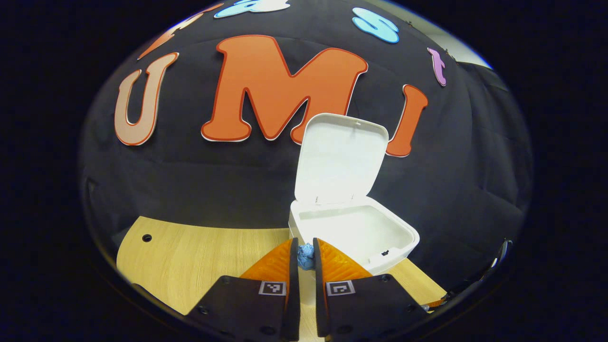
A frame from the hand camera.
Pixel (345, 81) has a depth from the camera of 298 mm.
Judging by eye, pixel (290, 152) is 381 mm from the camera.
Judging by eye, pixel (356, 215) is 336 mm from the camera.
Between pixel (232, 223) and pixel (334, 152), the one lying at greater depth is pixel (232, 223).
From the viewpoint, pixel (199, 244) is farther than pixel (189, 94) by approximately 180 mm.
Going straight from pixel (356, 215) to pixel (290, 152) covers 239 mm.
